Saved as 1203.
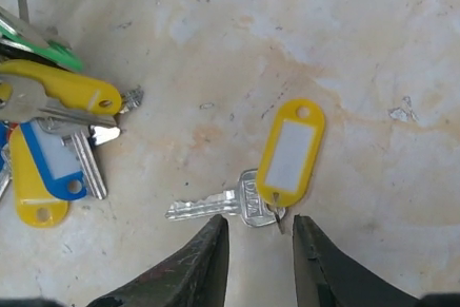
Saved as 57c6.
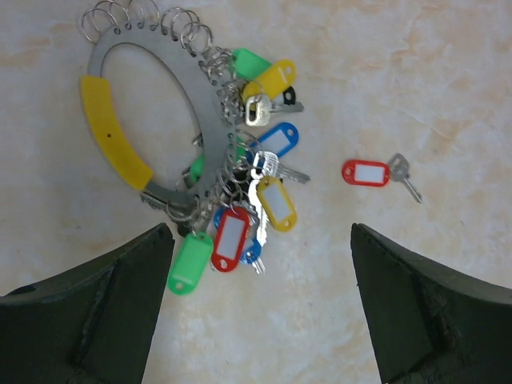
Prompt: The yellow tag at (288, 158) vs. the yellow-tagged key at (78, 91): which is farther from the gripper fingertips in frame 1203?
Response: the yellow-tagged key

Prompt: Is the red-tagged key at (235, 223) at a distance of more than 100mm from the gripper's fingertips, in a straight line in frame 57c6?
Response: nope

